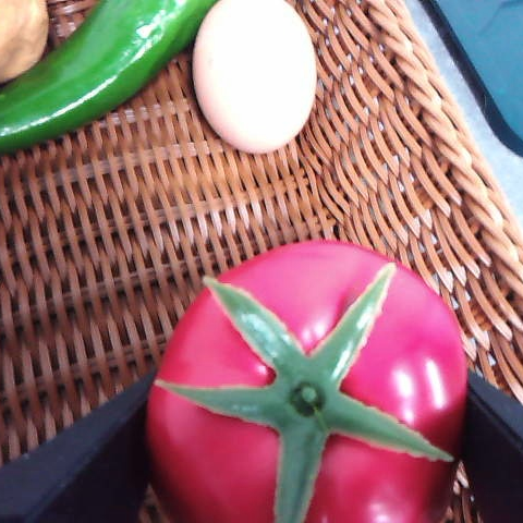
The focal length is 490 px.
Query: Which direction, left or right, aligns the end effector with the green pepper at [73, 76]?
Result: Should be left.
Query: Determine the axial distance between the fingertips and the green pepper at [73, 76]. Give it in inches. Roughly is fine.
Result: 3 inches from the fingertips.
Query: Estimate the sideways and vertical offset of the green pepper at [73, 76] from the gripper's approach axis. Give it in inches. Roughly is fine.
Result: Go 3 inches left and 3 inches up.
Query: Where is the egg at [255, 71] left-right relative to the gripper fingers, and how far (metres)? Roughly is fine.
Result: It's 0.02 metres left.
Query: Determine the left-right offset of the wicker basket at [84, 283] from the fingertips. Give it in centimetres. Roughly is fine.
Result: About 8 centimetres left.
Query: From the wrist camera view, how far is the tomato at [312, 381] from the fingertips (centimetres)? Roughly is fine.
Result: About 4 centimetres straight-line.
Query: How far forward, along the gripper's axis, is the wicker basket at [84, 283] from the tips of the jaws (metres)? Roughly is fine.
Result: About 0.05 metres.
